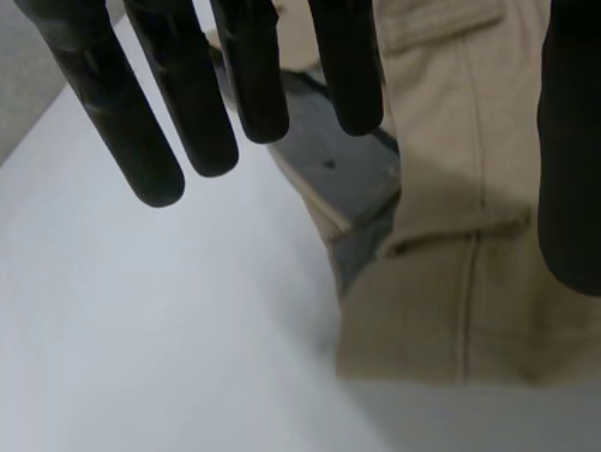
Operator: Looking at this photo, what's the depth of pixel (30,78)?
[A] 67 cm
[B] 44 cm
Robot: A
Operator: I need to know if pixel (164,260) is closer than 80 cm to the camera.
[A] Yes
[B] No
Robot: A
Operator: please estimate depth for pixel (168,252)
[A] 4 cm
[B] 41 cm
[C] 9 cm
[D] 20 cm
Robot: B
Operator: Can you tell me whether pixel (51,143) or pixel (61,362) is closer to the camera?
[A] pixel (61,362)
[B] pixel (51,143)
Robot: A
Operator: Find out if pixel (69,293) is farther than 20 cm from the camera
[A] No
[B] Yes
Robot: B
Operator: Depth to pixel (69,277), please.
[A] 47 cm
[B] 30 cm
Robot: A
